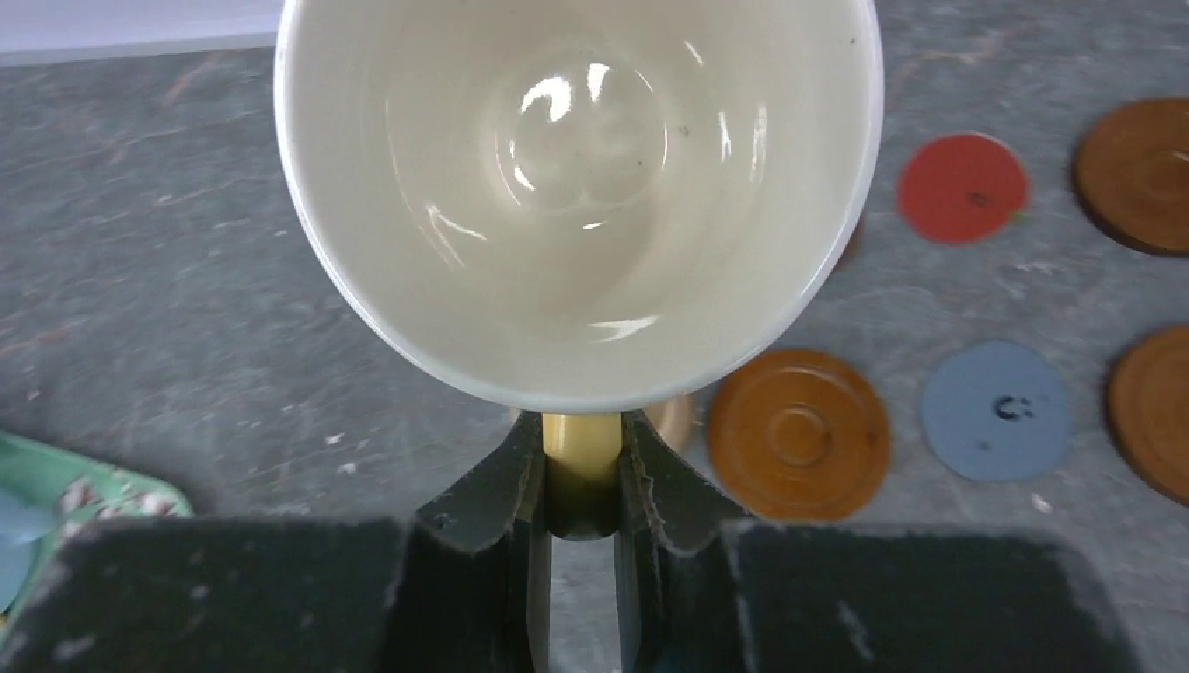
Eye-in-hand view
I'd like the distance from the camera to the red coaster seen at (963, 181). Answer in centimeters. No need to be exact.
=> around 41 cm
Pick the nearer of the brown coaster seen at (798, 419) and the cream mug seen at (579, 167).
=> the cream mug
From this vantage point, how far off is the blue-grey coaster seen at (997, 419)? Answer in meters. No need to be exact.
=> around 0.36 m
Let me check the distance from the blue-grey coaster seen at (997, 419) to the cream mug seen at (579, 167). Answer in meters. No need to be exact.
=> around 0.36 m
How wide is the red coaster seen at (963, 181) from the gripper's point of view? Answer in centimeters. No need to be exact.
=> around 9 cm
